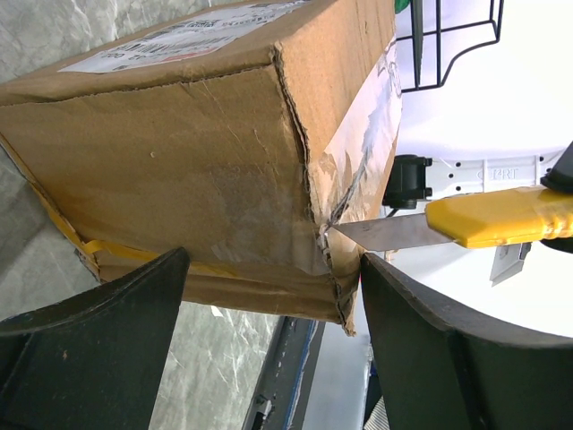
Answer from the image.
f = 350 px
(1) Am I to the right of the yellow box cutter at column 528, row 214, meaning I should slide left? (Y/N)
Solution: N
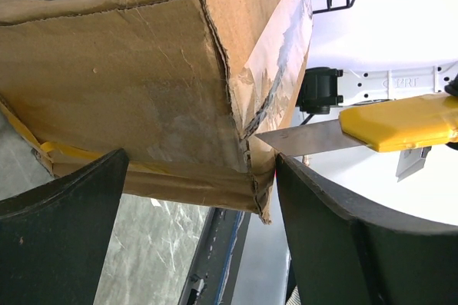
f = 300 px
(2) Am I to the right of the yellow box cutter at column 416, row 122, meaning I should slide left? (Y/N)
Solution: N
